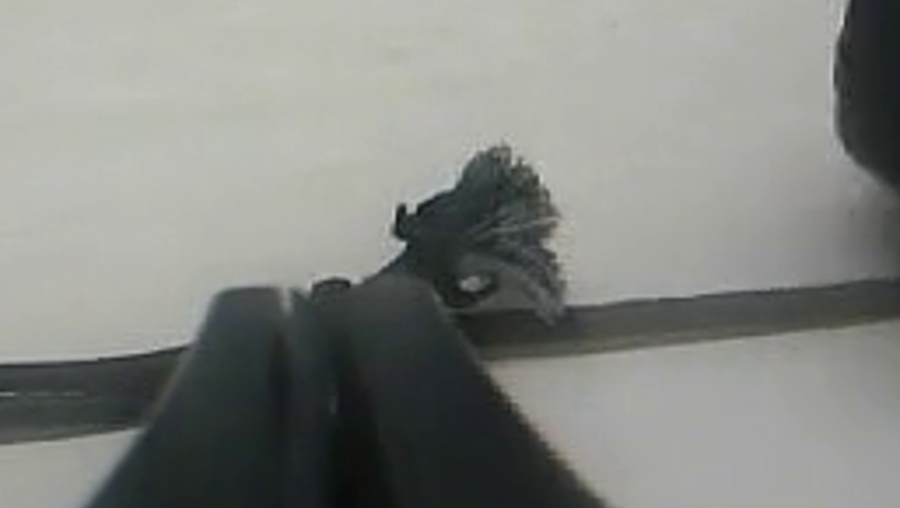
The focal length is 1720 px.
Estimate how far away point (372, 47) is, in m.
0.476
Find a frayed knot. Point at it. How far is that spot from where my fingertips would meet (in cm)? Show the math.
Where the fingertips would meet: pixel (338, 486), depth ≈ 12.0 cm
Frayed knot: pixel (488, 229), depth ≈ 38.5 cm
Forward = object depth - fingertip depth = 38.5 - 12.0 = 26.5 cm
Right of the fingertips ≈ 3.7 cm
Down from the fingertips ≈ 1.3 cm
Distance = sqrt(forward^2 + right^2 + down^2) = sqrt(26.5^2 + 3.7^2 + 1.3^2) = 26.8 cm
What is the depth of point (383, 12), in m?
0.490
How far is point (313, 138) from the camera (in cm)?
44.4
